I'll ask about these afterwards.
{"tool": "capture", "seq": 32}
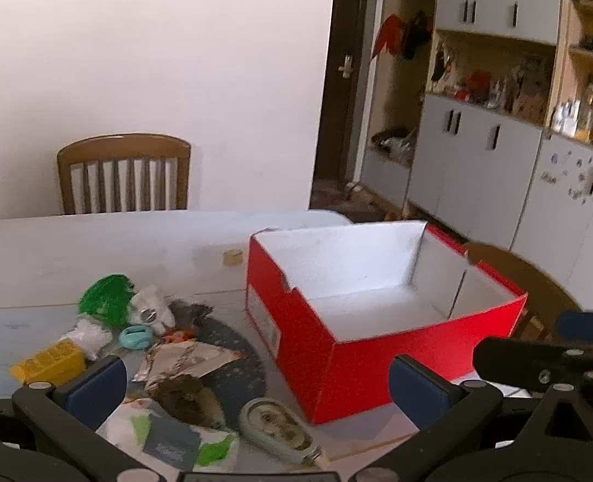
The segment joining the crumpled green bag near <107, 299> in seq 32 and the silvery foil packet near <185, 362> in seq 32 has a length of 0.15 m.
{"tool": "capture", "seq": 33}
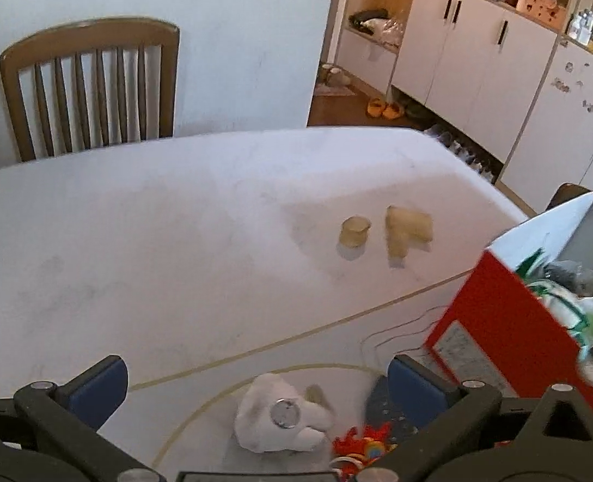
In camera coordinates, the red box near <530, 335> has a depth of 0.22 m.
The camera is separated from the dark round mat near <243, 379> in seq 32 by 0.41 m.
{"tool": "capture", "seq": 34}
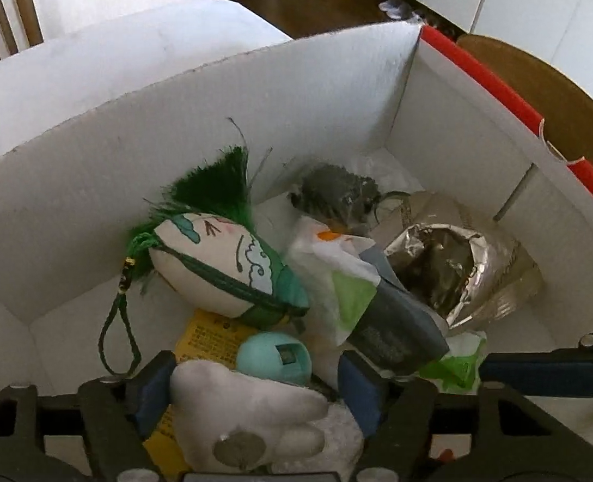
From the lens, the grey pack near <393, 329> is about 0.18 m away.
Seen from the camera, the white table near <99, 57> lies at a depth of 0.34 m.
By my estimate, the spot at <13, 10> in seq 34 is 0.68 m from the camera.
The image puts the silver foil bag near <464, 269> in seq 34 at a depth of 0.18 m.
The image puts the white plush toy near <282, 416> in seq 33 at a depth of 0.22 m.
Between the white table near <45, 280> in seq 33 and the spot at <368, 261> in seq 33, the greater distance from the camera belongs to the spot at <368, 261> in seq 33.
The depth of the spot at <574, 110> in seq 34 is 0.36 m.
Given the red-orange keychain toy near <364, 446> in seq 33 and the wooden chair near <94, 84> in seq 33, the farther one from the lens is the wooden chair.
